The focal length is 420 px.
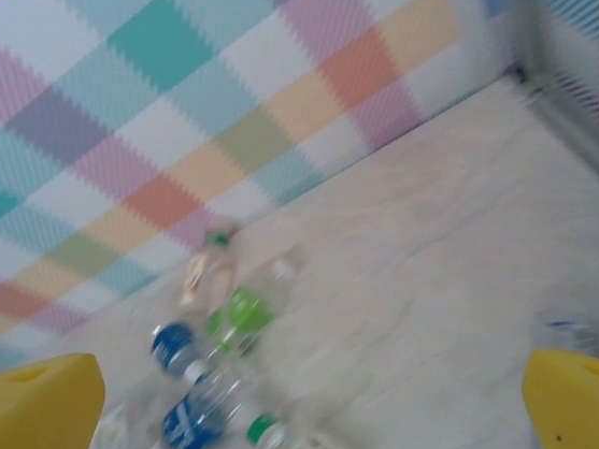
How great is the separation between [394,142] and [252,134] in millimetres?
211

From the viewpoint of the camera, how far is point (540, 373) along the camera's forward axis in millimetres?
88

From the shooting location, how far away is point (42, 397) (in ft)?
0.246

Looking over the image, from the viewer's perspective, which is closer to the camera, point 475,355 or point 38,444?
point 38,444

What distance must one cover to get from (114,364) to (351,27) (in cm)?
63.5

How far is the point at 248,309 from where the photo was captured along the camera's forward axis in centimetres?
54.0

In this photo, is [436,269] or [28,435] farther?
[436,269]

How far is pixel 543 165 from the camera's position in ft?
1.586

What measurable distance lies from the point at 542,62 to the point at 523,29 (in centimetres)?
6.1

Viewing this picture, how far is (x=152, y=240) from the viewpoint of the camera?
69.9 centimetres

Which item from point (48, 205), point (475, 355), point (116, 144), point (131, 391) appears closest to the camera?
point (475, 355)

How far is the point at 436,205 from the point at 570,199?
0.147 metres

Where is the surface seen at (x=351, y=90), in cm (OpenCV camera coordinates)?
(7.0, -18.2, 57.0)

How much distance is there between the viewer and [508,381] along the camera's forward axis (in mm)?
397

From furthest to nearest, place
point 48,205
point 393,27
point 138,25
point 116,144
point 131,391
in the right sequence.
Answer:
point 131,391, point 48,205, point 116,144, point 393,27, point 138,25

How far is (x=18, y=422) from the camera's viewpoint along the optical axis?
69mm

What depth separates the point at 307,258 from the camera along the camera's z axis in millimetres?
603

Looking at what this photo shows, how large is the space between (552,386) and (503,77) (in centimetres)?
60.1

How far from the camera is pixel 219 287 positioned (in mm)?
643

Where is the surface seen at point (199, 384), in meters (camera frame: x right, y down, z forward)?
(-0.124, 0.198, 0.529)

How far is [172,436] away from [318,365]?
188mm

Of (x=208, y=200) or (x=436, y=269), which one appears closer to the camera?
(x=436, y=269)

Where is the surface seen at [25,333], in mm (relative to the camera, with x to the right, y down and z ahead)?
(-525, 209, 813)
